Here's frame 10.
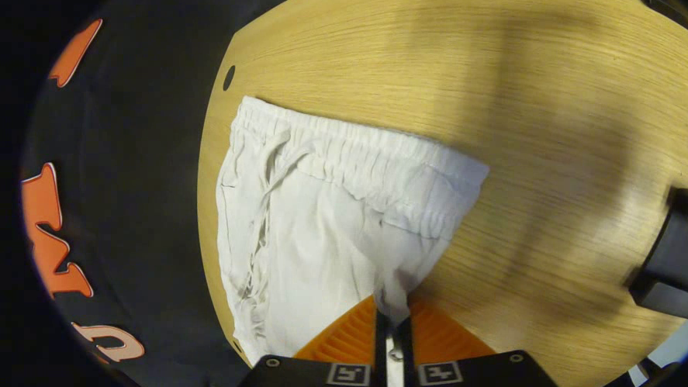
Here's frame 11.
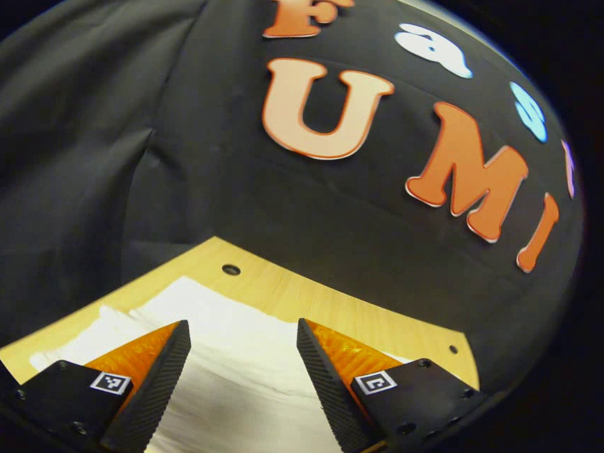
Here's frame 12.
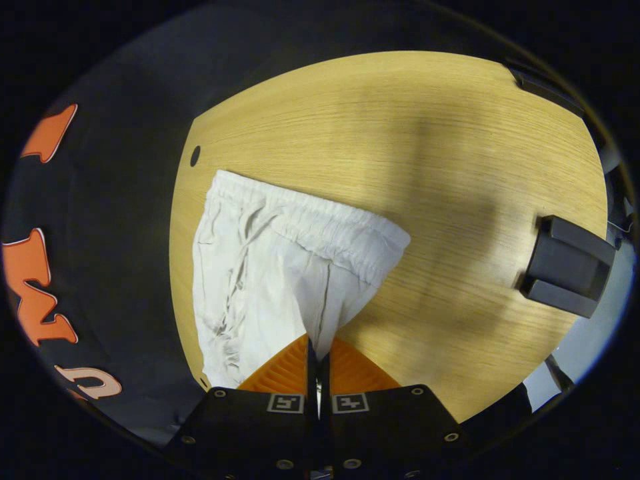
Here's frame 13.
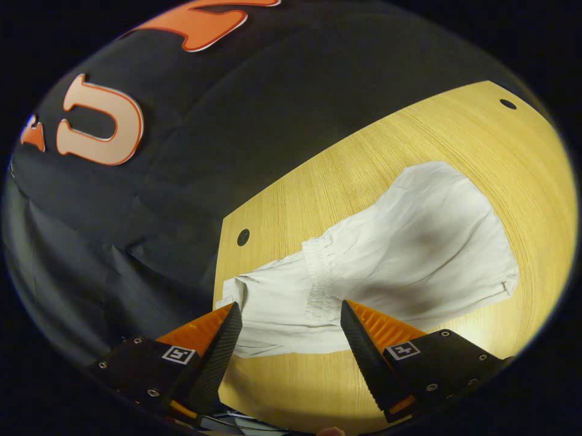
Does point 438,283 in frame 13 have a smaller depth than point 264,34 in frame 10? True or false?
True
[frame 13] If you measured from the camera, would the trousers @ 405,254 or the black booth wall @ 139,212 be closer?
The trousers
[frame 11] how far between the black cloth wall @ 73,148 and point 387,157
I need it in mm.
Roughly 773 millimetres
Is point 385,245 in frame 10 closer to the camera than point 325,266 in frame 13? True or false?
True
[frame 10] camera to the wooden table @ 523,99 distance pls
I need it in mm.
Roughly 87 millimetres
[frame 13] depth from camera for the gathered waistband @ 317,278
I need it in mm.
Roughly 270 millimetres
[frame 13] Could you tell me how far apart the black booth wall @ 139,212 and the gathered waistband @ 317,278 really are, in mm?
Roughly 587 millimetres
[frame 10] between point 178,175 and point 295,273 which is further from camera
Point 178,175
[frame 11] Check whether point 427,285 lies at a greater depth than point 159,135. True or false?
True
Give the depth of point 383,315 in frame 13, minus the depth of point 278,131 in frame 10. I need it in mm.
-105 millimetres
